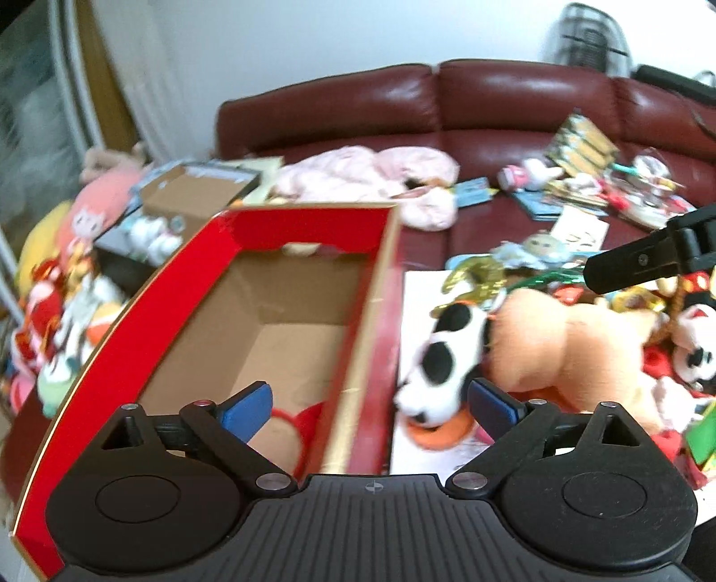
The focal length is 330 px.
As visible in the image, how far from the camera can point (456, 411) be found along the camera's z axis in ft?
1.195

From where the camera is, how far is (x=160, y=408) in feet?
1.083

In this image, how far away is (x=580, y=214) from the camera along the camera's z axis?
732 millimetres

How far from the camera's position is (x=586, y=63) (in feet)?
2.815

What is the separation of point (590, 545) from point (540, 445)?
0.037 metres

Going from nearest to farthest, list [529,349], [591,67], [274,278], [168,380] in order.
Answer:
[529,349] → [168,380] → [274,278] → [591,67]

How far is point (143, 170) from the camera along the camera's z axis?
1.083 metres

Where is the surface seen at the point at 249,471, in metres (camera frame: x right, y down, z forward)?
(-0.026, 0.037, 0.062)

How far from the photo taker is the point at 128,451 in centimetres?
5.9

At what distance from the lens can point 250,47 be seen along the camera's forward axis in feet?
3.527

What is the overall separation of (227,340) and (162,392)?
15.2 centimetres

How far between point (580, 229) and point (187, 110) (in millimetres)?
1719

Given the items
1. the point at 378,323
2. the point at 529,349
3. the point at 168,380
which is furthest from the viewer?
the point at 168,380

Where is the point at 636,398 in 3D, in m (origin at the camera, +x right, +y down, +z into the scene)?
(0.280, 0.102, 0.257)

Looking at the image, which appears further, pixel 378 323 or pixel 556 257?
pixel 556 257

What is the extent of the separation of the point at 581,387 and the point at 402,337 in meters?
0.293

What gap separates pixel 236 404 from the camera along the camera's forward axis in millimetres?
105

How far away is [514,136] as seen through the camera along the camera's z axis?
38.24 inches

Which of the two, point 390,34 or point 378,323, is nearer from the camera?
point 378,323

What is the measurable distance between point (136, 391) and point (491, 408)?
0.353 m

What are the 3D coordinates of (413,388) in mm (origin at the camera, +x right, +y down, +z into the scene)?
(48, 97, 362)

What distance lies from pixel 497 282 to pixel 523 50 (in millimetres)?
1127
